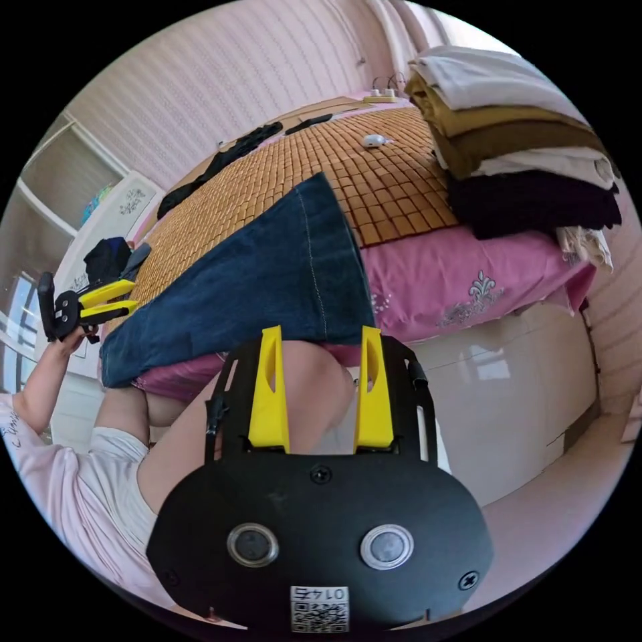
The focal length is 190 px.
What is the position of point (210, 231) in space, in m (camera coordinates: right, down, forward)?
(-0.406, -0.356, 0.565)

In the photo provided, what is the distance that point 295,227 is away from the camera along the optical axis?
350mm

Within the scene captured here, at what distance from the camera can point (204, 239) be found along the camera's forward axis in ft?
1.843

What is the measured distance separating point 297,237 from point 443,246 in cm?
27.6

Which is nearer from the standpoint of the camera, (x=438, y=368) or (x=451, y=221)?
(x=451, y=221)

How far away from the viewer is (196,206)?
2.538ft

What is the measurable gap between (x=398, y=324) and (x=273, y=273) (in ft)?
0.840

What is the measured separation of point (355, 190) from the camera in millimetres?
376

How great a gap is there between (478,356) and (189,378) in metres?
1.283

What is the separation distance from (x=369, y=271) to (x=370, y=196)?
0.211 metres

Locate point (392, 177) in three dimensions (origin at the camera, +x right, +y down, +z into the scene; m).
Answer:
(0.173, -0.369, 0.353)

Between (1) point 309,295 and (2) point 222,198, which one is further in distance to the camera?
(2) point 222,198

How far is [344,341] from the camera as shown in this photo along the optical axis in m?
0.284

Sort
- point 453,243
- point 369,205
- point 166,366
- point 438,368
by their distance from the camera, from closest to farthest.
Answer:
point 453,243 → point 369,205 → point 166,366 → point 438,368

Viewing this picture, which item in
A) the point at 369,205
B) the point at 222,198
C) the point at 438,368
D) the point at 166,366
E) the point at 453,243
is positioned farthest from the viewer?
the point at 438,368

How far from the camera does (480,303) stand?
0.309 m

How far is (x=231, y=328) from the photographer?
1.192ft

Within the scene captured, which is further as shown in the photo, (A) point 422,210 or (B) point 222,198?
(B) point 222,198

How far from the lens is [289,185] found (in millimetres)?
471

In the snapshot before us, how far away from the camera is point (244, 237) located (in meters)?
0.406

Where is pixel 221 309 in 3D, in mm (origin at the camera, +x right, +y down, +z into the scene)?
(-223, -41, 383)

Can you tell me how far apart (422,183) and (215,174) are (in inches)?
52.16

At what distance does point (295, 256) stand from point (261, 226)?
0.149 m
